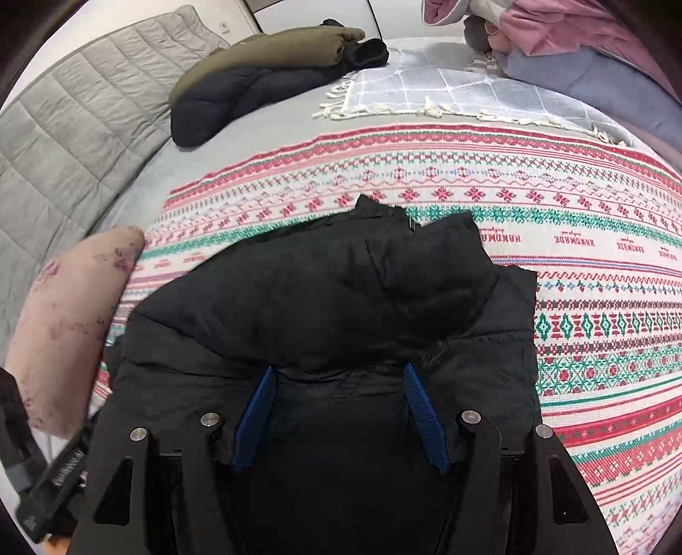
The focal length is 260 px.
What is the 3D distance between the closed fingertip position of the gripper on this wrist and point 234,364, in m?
0.060

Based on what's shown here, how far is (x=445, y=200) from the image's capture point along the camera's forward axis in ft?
0.631

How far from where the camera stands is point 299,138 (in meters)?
0.315

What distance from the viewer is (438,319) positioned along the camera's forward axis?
0.392 feet

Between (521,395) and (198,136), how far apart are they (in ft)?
2.270

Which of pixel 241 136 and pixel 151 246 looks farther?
pixel 241 136

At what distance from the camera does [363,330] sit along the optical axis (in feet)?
0.400

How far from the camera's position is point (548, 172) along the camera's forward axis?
0.175 metres

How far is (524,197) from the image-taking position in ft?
0.560

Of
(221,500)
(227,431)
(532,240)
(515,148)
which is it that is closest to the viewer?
(221,500)

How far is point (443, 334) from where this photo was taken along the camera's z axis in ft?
0.405

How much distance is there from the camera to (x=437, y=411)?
3.05 inches

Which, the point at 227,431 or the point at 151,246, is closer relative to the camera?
the point at 227,431

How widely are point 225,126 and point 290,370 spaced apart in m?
0.603

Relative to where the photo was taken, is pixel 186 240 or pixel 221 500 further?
pixel 186 240

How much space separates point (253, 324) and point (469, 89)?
1.423 feet

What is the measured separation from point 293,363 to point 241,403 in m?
0.046

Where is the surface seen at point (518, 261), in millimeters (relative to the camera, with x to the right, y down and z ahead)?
(119, -26, 150)

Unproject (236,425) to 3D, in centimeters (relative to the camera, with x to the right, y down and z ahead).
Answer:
(-3.3, 3.9, 7.0)

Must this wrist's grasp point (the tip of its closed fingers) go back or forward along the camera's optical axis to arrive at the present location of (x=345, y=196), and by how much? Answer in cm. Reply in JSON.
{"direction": "forward", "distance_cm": 9.8}

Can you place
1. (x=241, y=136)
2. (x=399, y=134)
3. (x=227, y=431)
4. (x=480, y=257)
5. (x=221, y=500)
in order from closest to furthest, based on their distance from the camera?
(x=221, y=500)
(x=227, y=431)
(x=480, y=257)
(x=399, y=134)
(x=241, y=136)

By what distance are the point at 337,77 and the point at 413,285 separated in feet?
1.788

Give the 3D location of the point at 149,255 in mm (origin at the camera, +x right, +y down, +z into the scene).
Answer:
(-278, -62, 298)

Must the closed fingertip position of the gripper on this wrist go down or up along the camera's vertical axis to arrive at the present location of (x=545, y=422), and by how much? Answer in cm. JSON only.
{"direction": "down", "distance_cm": 3.2}

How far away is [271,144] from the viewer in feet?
1.098

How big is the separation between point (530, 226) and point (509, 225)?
0.019 m

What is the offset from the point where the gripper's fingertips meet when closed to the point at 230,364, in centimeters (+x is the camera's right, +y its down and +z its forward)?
(-6.2, -0.1, 0.1)
